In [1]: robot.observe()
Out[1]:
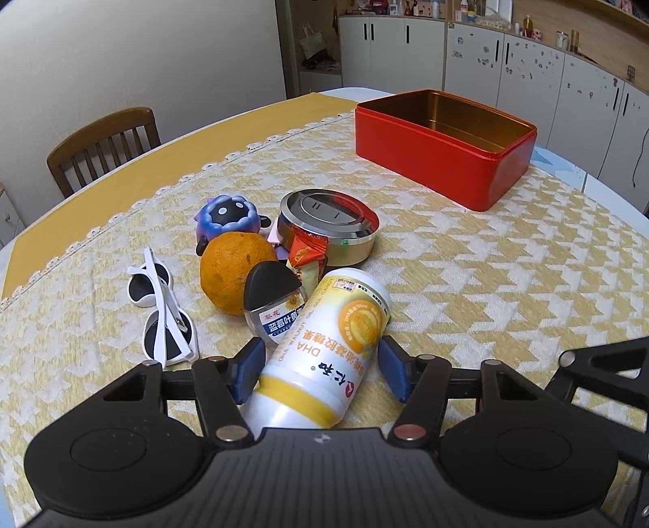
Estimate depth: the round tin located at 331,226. 0.200 m
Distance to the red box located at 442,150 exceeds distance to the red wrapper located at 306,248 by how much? 0.067 m
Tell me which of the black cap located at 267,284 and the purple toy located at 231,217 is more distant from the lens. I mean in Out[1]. The purple toy
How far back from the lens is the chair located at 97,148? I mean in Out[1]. 0.779 m
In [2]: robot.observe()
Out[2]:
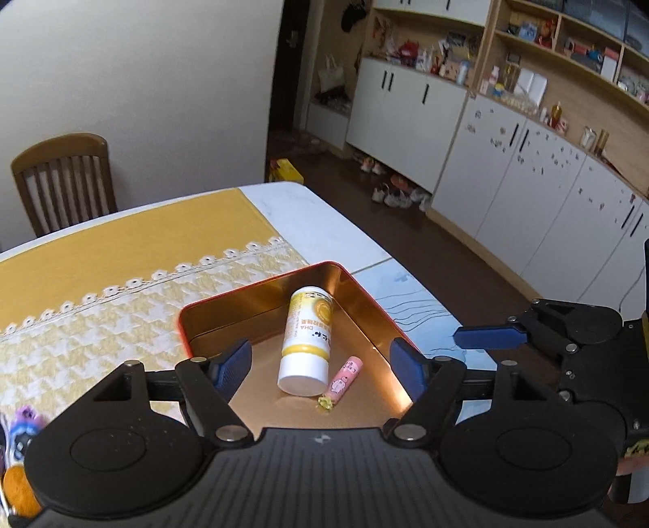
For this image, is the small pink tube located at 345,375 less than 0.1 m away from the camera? No
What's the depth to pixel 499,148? 1.446 m
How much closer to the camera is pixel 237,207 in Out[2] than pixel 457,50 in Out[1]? 0.962 m
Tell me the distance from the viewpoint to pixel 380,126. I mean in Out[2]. 2.129 m
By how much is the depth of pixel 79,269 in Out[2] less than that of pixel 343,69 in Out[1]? 1.902 m
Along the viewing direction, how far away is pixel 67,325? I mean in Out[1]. 0.197 m
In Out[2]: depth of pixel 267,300 0.318 m
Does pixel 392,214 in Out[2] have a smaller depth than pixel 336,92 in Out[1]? No
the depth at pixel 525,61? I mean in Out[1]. 1.168 m
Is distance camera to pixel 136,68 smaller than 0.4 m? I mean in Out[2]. No
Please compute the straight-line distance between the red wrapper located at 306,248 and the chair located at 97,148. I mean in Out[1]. 1.057 m
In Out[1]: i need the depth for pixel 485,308 0.188 m
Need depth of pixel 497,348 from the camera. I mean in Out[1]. 0.167 m
